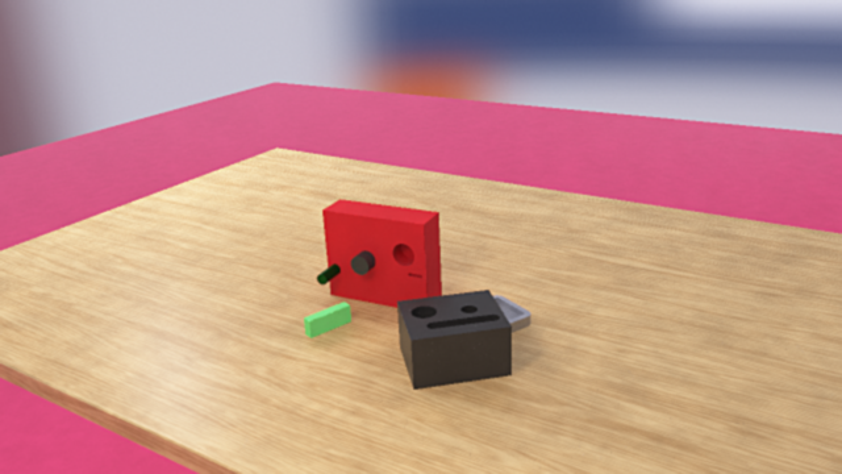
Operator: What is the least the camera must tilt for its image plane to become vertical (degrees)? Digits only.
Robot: 23
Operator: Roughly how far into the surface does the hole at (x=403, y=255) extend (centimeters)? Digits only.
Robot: 2.5
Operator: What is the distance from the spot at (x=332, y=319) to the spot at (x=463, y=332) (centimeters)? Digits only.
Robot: 22.7
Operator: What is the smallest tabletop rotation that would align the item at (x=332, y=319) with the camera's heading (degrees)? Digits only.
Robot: 51
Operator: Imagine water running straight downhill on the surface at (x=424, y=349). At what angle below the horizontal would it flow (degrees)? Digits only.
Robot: 90
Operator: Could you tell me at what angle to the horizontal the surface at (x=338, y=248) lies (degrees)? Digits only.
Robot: 90
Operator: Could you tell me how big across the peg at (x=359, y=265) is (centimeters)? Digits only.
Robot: 2.9
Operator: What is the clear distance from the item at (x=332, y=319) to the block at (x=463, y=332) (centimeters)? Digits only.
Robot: 10.0
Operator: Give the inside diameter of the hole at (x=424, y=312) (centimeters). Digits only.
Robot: 3.2
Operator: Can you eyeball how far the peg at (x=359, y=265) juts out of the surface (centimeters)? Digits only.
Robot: 2.1
